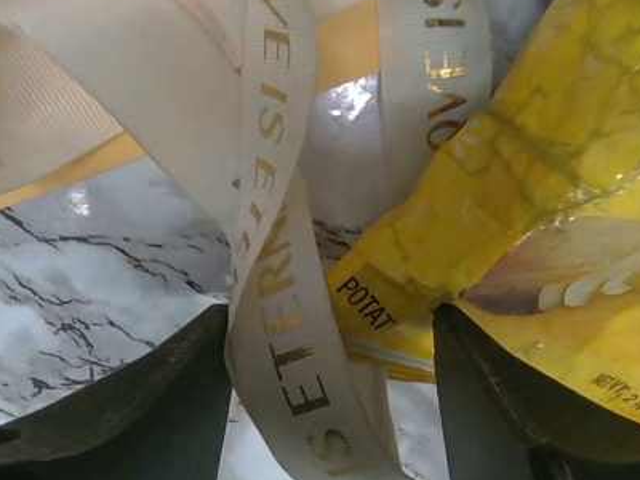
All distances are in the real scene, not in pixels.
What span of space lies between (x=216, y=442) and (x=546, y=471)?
8.4cm

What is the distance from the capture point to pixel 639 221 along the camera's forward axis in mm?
117

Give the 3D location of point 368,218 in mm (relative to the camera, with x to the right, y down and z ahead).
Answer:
(13, -6, 161)

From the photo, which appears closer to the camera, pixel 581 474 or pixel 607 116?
pixel 581 474

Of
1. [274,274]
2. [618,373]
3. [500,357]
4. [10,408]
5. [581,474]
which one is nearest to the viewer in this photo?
[581,474]

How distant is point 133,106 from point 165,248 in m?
0.04

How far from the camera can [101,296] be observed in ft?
0.51

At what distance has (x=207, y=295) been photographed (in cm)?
16.1

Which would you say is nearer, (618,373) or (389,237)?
(389,237)

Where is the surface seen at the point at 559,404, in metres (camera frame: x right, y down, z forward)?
(0.032, 0.022, 0.083)

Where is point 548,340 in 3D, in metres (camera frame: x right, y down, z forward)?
(0.063, 0.028, 0.170)

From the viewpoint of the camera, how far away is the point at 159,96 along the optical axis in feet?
0.41

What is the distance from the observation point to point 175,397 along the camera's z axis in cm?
10.0

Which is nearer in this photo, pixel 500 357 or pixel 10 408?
pixel 500 357

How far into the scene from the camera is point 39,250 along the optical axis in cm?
14.7

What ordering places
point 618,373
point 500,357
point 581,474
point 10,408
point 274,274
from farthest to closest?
point 618,373 > point 10,408 > point 274,274 > point 500,357 > point 581,474

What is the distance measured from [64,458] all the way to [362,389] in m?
0.09

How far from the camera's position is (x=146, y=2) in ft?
0.41

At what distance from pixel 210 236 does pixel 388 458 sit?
0.07 metres

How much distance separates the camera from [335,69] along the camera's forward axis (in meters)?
0.14

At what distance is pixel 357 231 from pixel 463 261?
0.147ft

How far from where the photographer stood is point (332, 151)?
151 mm

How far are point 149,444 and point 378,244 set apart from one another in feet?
0.21
